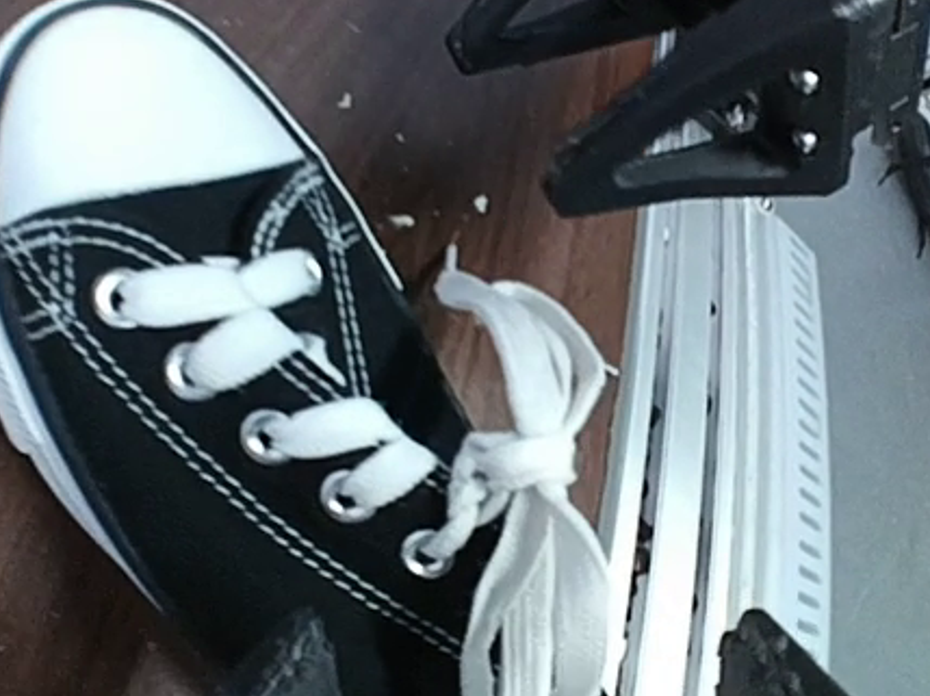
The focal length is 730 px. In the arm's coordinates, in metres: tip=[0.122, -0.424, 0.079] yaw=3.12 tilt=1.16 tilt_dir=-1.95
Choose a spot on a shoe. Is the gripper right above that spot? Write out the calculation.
Shoe: pixel (207, 363)
Spot straight below the gripper: (410, 659)
Error right in the picture ≈ -0.047 m
Error up in the picture ≈ 0.040 m
Picture right, in the arm's axes = (cos(yaw), sin(yaw)) = (cos(3.12), sin(3.12)) = (-1.000, 0.022)
Picture up, in the arm's axes = (-sin(yaw), cos(yaw)) = (-0.022, -1.000)
Move = error right × picture right + error up × picture up = -0.047 × (-1.000, 0.022) + 0.040 × (-0.022, -1.000) = (0.046, -0.041) m
Target = tip + move = (0.122, -0.424) + (0.046, -0.041) = (0.168, -0.465) m
Length of the move = √(0.046² + (-0.041)²) = 0.062 m
Lined up (within 0.02 m)? 0.062 ≥ 0.02, so no
